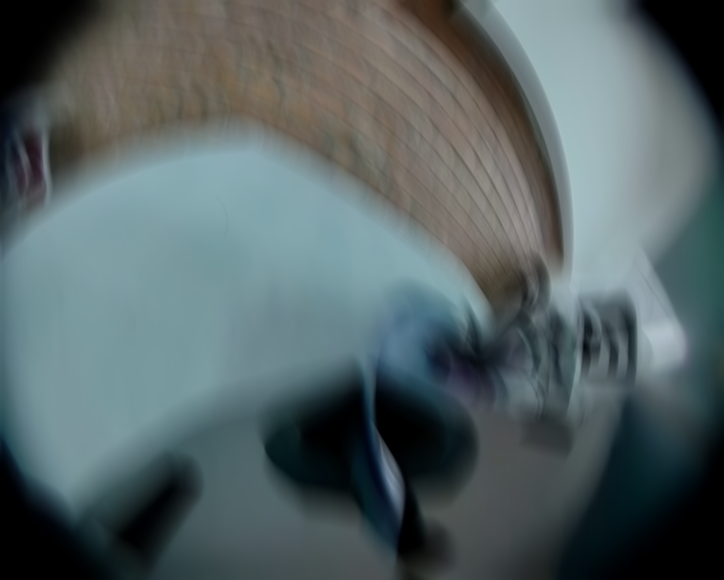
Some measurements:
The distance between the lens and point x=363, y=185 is 506 mm.
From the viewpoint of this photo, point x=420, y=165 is 473 mm away.
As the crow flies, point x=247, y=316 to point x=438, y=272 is 489 mm.
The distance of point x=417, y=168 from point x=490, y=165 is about 304 mm.
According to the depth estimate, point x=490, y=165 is 467 mm from the camera.
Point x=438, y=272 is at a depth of 479 mm.
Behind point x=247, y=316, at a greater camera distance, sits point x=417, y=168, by 378 mm.
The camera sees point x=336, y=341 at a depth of 134 mm.
